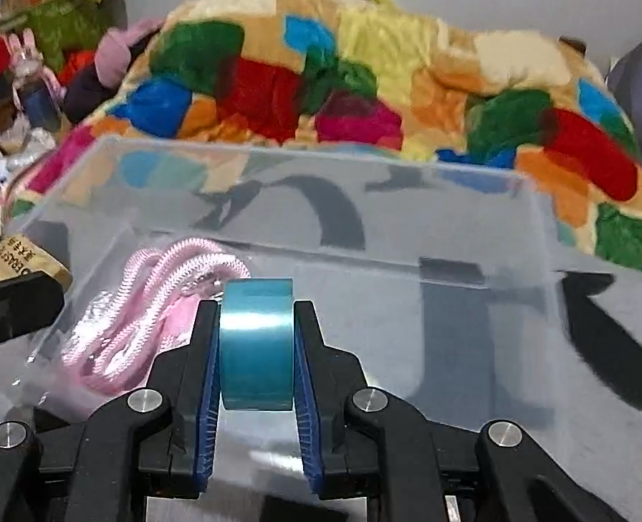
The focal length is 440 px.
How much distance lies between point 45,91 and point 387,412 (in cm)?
116.4

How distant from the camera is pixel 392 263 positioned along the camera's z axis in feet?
0.879

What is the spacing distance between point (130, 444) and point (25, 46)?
3.957 feet

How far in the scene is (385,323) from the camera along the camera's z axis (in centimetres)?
24.1

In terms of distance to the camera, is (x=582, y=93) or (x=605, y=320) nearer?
(x=605, y=320)

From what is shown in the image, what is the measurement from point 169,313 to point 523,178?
19.5 centimetres

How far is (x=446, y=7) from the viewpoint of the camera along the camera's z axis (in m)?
1.387

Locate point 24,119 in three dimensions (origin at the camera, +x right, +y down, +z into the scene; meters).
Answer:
(-0.770, -0.358, 0.924)

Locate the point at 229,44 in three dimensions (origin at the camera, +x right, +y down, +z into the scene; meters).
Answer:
(-0.136, -0.336, 0.621)

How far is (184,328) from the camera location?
212 millimetres

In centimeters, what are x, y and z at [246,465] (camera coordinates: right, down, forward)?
(-3.1, 9.5, 18.7)

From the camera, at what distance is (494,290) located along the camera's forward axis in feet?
0.828

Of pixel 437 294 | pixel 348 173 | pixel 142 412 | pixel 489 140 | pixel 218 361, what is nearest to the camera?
pixel 142 412

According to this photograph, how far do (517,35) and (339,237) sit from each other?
69.3cm

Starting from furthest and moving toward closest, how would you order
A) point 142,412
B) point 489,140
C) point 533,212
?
point 489,140, point 533,212, point 142,412

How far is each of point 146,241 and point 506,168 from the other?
45.3 centimetres

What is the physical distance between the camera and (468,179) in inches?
8.46

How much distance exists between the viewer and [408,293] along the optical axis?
0.832ft

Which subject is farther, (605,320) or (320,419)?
(605,320)

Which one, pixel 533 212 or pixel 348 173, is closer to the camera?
pixel 533 212

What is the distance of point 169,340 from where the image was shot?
207mm

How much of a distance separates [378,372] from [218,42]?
59.1cm

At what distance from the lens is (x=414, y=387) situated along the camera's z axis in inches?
8.42
